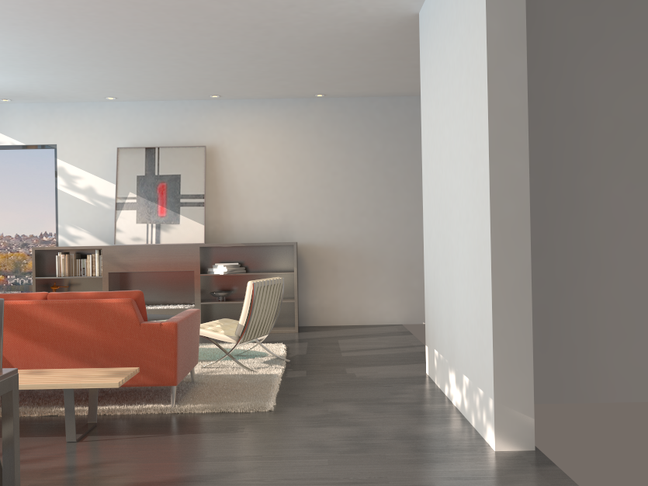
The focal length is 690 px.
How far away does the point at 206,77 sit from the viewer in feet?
26.8

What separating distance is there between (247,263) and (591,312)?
5348 millimetres

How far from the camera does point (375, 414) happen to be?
4.61m

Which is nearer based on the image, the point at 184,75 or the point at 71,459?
the point at 71,459

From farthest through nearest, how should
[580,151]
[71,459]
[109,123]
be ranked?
1. [109,123]
2. [580,151]
3. [71,459]

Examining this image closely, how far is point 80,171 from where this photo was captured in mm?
9432

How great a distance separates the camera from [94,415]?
176 inches

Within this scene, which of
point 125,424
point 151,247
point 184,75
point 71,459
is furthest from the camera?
point 151,247

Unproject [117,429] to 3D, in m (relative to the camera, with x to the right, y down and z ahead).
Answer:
(-1.30, 1.18, 4.34)

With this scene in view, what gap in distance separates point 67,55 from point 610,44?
5220 mm

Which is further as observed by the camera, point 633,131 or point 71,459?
point 633,131

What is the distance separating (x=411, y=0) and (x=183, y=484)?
4.21 m

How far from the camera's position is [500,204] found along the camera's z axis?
3.78 metres

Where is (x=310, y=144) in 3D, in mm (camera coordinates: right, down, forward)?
(-183, -1357, 9496)

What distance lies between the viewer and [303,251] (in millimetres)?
9495

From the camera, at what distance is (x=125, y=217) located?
9140 millimetres

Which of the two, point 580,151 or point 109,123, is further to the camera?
point 109,123

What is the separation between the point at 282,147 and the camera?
9.49m

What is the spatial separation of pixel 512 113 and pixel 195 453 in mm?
2566

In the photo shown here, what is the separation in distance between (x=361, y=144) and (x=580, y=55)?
484 centimetres

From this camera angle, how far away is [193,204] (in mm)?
9188

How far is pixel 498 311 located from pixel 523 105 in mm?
1140

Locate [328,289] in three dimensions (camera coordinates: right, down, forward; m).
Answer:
(0.06, 0.65, 9.50)
